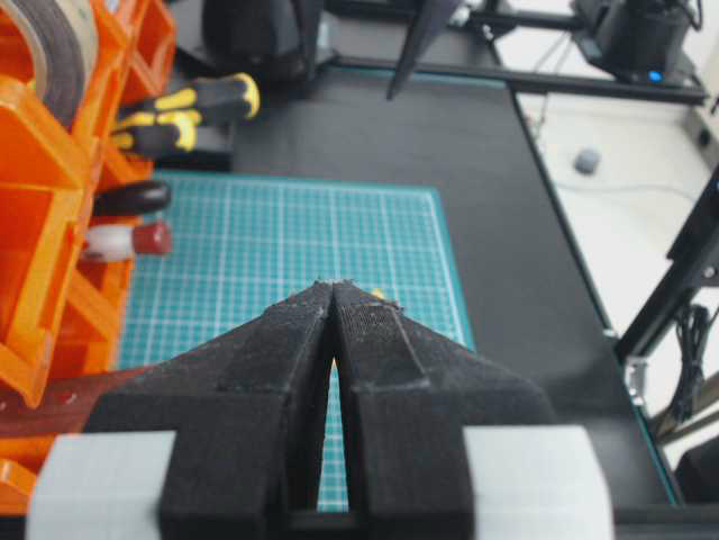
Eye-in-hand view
**Question:** Depth to the rack seen at x=44, y=224, please.
A) 11.4 inches
B) 22.7 inches
**Answer:** A) 11.4 inches

**Question:** Depth of the spot at pixel x=211, y=267 from the viewer?
A) 8.7 inches
B) 17.1 inches
C) 24.0 inches
D) 12.2 inches
**Answer:** C) 24.0 inches

**Question:** Which has the larger distance to the camera, the spot at pixel x=76, y=469 or the spot at pixel x=106, y=361?
A) the spot at pixel x=106, y=361
B) the spot at pixel x=76, y=469
**Answer:** A) the spot at pixel x=106, y=361

**Question:** camera to the spot at pixel x=418, y=83 distance pls
A) 74.7 inches
B) 15.8 inches
C) 7.2 inches
D) 34.3 inches
**Answer:** D) 34.3 inches

**Question:** How far is the spot at pixel x=96, y=19 away from the rack seen at x=44, y=224?
A) 4.3 inches
B) 15.2 inches
C) 8.1 inches
**Answer:** A) 4.3 inches

